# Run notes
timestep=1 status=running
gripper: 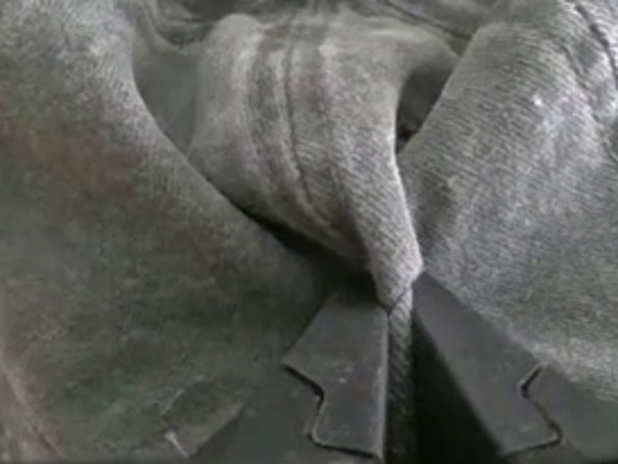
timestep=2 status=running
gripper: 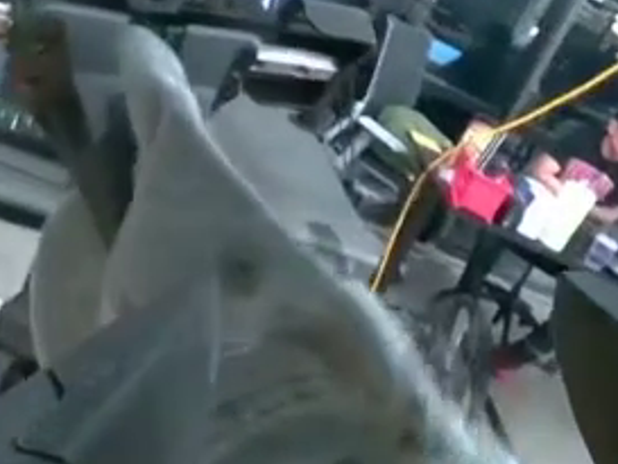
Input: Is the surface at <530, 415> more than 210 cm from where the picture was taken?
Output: Yes
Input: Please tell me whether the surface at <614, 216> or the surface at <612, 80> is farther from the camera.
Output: The surface at <612, 80>
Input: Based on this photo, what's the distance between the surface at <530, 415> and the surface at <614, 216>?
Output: 98.0 cm
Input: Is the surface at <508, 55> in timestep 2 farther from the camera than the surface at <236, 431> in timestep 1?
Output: Yes
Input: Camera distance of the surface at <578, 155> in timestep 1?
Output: 10.9 cm
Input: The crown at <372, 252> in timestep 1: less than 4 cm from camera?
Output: No
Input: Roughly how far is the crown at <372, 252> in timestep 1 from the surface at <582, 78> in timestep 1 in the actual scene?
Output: 4.2 cm
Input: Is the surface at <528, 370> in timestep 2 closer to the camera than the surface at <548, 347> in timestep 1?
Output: No
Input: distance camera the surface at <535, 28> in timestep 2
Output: 357.8 cm
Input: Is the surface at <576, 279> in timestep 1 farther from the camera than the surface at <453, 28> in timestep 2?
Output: No
